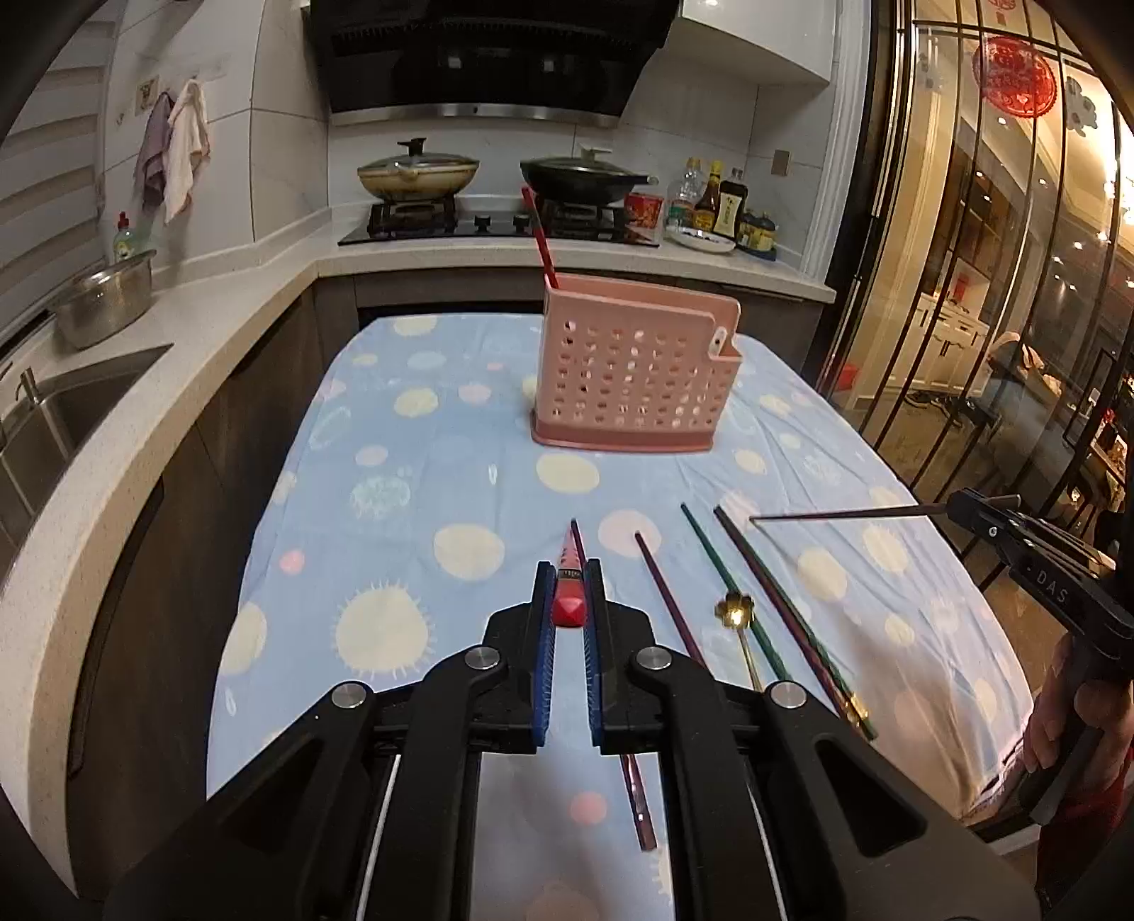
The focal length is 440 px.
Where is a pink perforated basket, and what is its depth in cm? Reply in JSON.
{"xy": [631, 376], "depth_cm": 36.4}
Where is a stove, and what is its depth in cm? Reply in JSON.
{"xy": [497, 224], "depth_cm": 94.9}
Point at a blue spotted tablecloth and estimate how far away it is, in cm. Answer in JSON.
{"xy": [461, 454], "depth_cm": 37.9}
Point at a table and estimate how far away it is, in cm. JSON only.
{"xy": [397, 496], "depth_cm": 32.9}
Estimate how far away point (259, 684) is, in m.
0.190
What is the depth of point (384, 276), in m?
0.778
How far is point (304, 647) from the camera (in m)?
0.218
